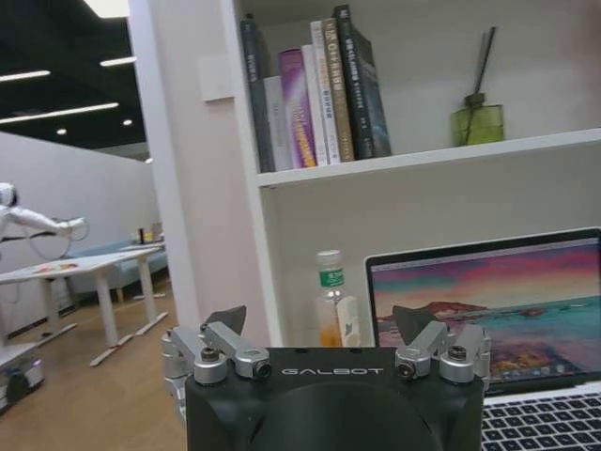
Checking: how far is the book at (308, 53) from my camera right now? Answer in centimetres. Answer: 59.9 centimetres
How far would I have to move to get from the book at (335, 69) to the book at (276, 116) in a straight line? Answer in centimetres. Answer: 12.3 centimetres
